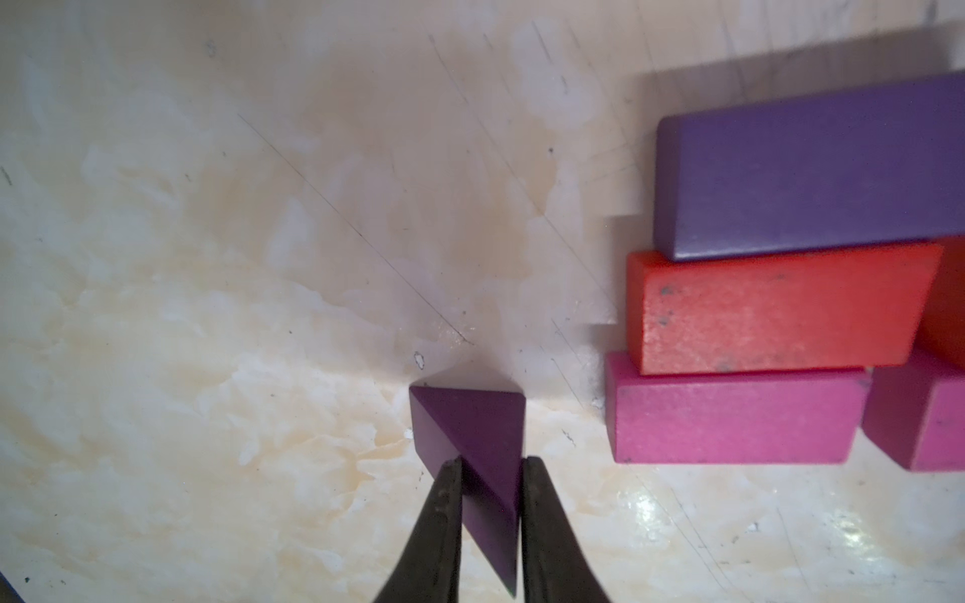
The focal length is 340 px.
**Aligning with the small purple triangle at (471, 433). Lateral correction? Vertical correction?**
Shift 0.4 cm to the left and 0.7 cm up.

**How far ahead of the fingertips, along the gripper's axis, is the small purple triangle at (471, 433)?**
0.9 cm in the pointing direction.

